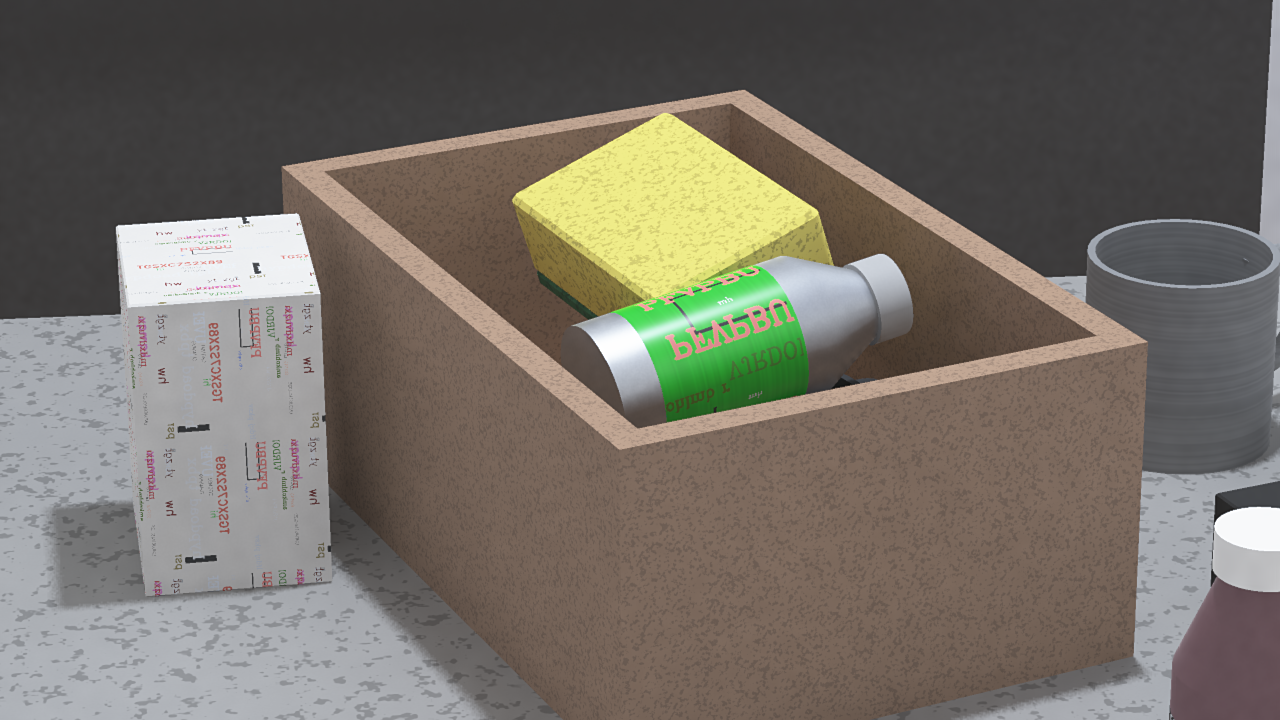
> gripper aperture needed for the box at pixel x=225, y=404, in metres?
0.07m
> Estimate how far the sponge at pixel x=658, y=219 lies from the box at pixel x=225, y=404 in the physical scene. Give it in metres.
0.17m
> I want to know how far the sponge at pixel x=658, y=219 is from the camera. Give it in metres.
1.44m
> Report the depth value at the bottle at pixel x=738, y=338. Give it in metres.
1.35m
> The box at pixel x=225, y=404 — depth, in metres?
1.42m
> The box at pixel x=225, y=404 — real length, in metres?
0.14m
